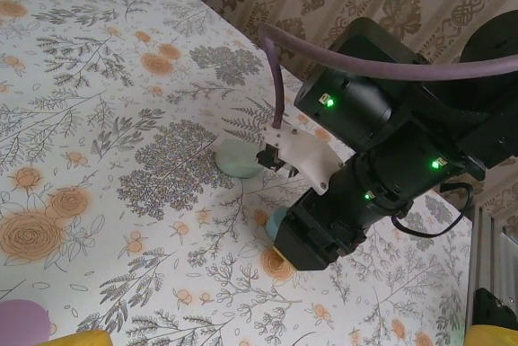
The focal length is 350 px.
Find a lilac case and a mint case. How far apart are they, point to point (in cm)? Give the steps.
Lilac case: at (13, 325), depth ≈ 22.6 cm
Mint case: at (238, 160), depth ≈ 39.1 cm
Offset in the image plane ≈ 18.4 cm
Depth offset = 39.1 - 22.6 = 16.5 cm
Straight-line distance = sqrt(offset in the image plane^2 + depth offset^2) = sqrt(18.4^2 + 16.5^2) = 24.7 cm
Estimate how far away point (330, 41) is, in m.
0.610
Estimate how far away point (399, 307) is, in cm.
42.0
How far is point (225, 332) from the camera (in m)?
0.304
